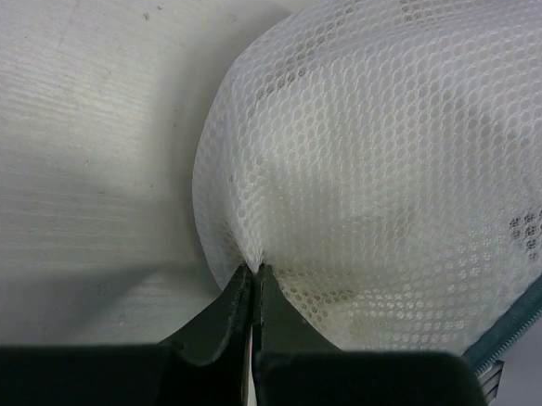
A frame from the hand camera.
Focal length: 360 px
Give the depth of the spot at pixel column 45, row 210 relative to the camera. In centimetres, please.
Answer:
12.1 centimetres.
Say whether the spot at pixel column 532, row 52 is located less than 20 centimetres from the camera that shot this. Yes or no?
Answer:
Yes.
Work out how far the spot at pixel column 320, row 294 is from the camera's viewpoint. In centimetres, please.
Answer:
15.9 centimetres.
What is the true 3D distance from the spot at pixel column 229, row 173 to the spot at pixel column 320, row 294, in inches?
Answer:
2.6 inches.
